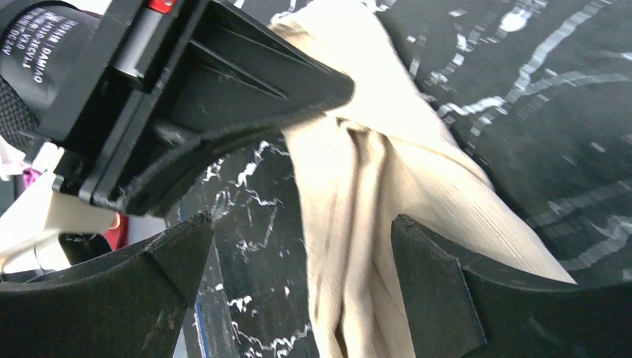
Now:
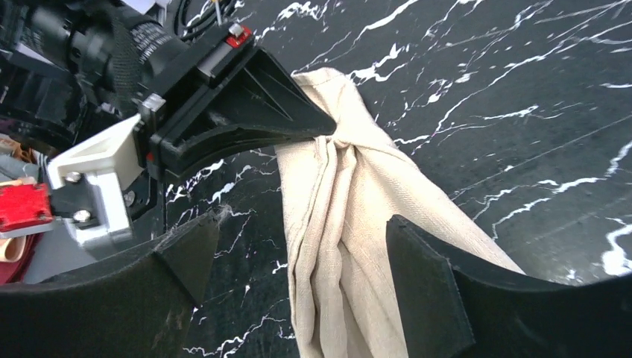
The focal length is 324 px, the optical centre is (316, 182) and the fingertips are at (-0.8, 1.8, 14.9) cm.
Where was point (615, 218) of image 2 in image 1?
out of view
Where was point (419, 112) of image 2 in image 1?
[490, 55]
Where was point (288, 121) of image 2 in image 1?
[281, 101]
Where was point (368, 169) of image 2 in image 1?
[401, 166]
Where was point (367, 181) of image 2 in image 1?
[400, 182]
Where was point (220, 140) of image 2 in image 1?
[182, 163]
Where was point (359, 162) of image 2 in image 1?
[389, 154]
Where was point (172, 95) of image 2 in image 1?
[86, 122]
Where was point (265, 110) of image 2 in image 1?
[244, 94]
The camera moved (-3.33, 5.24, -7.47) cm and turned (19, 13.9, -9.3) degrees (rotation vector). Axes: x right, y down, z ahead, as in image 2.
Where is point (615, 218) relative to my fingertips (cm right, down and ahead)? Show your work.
Same point in image 1: out of view, so can't triangulate
Depth ~ 15.0 cm
Right of the camera ~ 14.0 cm
Down from the camera ~ 1.7 cm
From the fingertips = (right, down, depth) - fingertips = (14.0, 1.7, 15.0) - (-0.8, 1.8, 14.9) = (14.8, -0.1, 0.1) cm
Would closing now pinch that exact spot? no
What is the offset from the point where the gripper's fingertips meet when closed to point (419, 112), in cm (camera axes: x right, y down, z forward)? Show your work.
Same point in image 1: (490, 55)
Lens distortion: small
Without the rotation = (490, 55) rotated by (-19, -13.9, 9.3) degrees = (399, 194)
Disparity in y = 194 - 112 = 82 px
Pixels from centre = 194 - 182 = 12 px
Depth = (focal length * move down - pixels from centre * move ahead) / disparity = (324 * 5.24 - 12 * (-7.47)) / 82 = (1697.76 - (-89.64)) / 82 = 1787.4 / 82 = 21.8 cm
Right of the camera = (x - centre x) * depth / focal length = (419 - 316) * 21.8 / 324 = 6.9 cm
Down from the camera = (y - centre y) * depth / focal length = (112 - 182) * 21.8 / 324 = -4.7 cm
From the fingertips = (right, down, depth) - fingertips = (6.9, -4.7, 21.8) - (-0.8, 1.8, 14.9) = (7.7, -6.5, 6.9) cm
Would closing now pinch that exact spot? no
